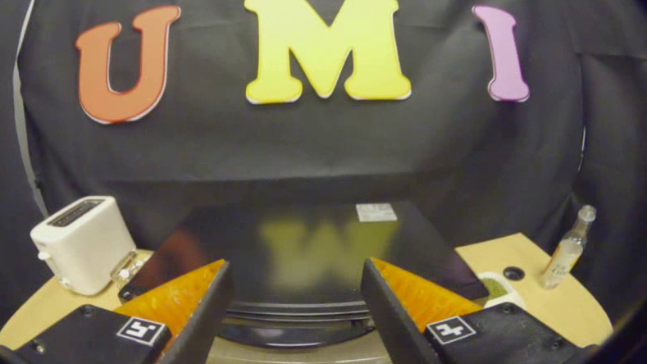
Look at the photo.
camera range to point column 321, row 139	50 cm
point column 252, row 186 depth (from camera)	51 cm
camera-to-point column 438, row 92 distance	49 cm
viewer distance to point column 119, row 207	48 cm
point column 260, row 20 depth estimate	42 cm
